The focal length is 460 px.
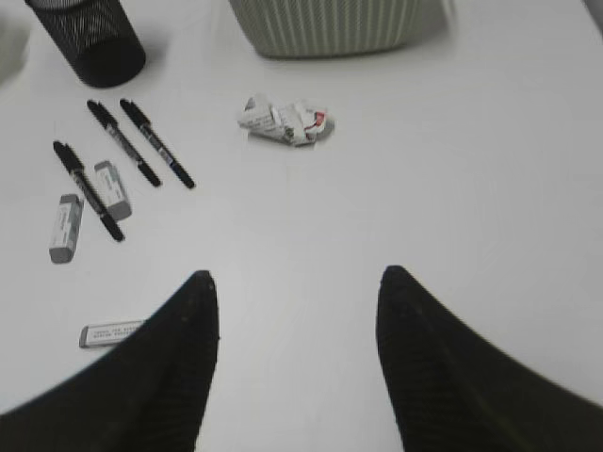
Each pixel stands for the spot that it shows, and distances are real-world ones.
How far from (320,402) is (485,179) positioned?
0.218 metres

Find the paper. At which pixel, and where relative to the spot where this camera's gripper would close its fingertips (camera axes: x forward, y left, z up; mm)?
[283,121], offset (289, 17, 104)

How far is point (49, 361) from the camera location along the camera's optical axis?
13.30 inches

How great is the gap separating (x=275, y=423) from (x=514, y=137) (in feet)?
0.983

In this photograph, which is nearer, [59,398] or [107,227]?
[59,398]

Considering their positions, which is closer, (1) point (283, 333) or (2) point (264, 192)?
(1) point (283, 333)

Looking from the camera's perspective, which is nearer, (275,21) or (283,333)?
(283,333)

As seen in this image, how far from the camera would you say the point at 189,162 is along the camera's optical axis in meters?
0.419

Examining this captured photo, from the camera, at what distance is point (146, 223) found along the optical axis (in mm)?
389

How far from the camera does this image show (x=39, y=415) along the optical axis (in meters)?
0.062

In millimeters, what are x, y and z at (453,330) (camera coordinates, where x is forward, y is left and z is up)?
(87, -28, -23)

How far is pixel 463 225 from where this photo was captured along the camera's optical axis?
1.183 ft

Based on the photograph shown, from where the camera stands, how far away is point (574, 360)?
30.5 cm

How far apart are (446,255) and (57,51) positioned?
466 millimetres

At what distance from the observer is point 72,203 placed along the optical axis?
39.6 centimetres

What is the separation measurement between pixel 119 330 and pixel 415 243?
22.8cm

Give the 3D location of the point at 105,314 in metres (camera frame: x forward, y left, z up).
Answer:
(0.351, 0.149, -0.080)

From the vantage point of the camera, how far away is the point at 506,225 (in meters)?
0.357
